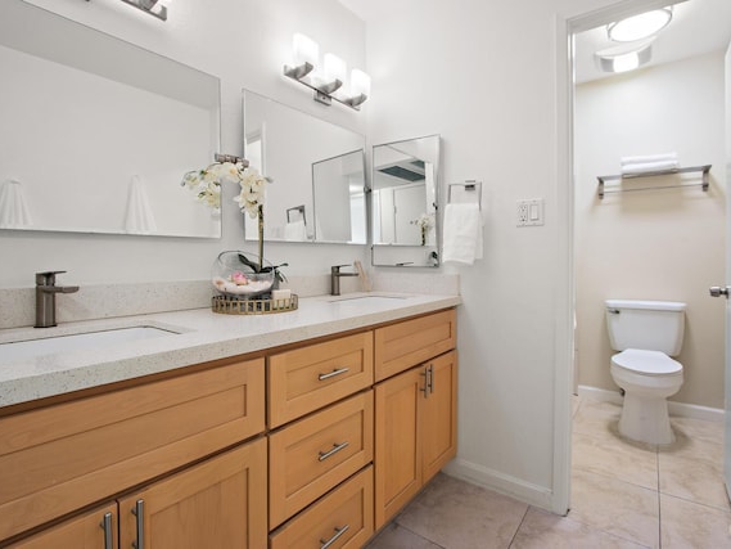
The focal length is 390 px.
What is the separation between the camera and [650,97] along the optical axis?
2678 millimetres

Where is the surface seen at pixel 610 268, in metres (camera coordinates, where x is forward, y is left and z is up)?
(2.81, -1.77, 0.05)

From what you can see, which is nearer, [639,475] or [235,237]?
[235,237]

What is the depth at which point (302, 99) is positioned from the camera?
1892mm

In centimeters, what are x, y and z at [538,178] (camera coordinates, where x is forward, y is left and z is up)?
(168, -75, 42)

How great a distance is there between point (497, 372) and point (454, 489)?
0.59 metres

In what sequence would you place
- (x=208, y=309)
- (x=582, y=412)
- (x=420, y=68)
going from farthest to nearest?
1. (x=582, y=412)
2. (x=420, y=68)
3. (x=208, y=309)

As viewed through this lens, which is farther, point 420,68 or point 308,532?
point 420,68

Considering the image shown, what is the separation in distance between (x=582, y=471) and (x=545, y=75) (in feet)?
6.21

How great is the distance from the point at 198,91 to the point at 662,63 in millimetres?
2980

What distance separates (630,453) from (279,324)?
2154 millimetres

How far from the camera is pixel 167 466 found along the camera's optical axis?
77 cm

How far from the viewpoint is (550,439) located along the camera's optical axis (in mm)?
1676

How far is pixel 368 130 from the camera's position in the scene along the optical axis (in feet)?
7.38

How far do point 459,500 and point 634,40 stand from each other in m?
2.74

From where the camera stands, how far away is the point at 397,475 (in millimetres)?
1449

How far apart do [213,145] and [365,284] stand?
3.44ft

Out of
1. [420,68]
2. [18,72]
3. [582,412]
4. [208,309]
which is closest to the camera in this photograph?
[18,72]

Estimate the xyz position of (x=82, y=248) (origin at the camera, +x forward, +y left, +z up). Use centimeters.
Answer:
(117, 86, 8)

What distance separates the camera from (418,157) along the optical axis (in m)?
2.02

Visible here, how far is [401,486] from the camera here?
1473 millimetres

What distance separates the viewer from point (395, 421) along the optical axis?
143 centimetres

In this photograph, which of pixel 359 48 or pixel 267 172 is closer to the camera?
pixel 267 172
